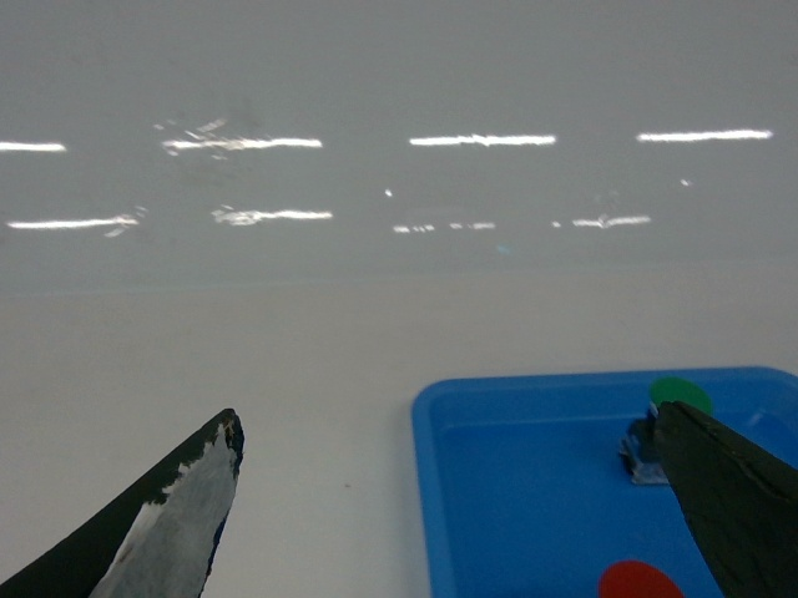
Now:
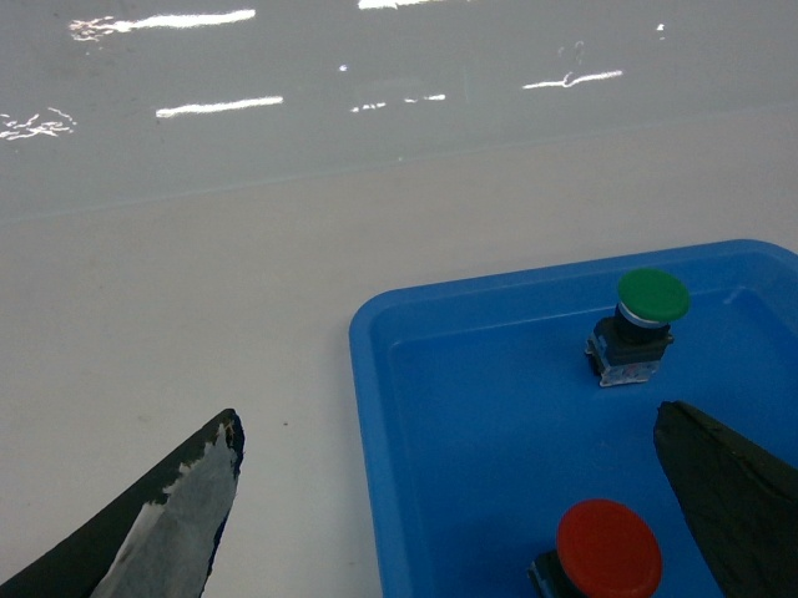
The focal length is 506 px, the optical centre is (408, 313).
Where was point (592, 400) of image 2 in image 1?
[626, 495]
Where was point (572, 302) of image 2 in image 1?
[608, 406]
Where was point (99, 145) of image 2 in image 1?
[207, 237]
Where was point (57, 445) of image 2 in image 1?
hidden
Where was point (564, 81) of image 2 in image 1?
[599, 222]
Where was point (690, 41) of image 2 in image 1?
[710, 199]
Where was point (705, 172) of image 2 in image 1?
[727, 308]
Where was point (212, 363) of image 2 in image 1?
[285, 427]
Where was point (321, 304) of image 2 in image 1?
[382, 387]
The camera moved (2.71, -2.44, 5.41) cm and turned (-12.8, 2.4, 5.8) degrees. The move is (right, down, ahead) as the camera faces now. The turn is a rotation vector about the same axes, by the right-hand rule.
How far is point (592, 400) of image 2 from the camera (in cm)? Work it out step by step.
Match in image 1: (626, 495)
Lens distortion: small
Corrected for the turn = (626, 495) rotated by (12.8, -2.4, -5.8) degrees = (602, 353)
Parallax in y = 353 - 400 = -47 px
Pixels from centre = 353 - 313 = 40 px
Depth = (focal length * move down - pixels from centre * move ahead) / parallax = (506 * (-2.44) - 40 * 5.41) / (-47) = (-1234.64 - 216.4) / (-47) = -1451.04 / (-47) = 30.9 cm
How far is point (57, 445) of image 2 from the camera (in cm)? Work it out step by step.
Match in image 1: hidden, so can't triangulate
Estimated depth: about 31.1 cm
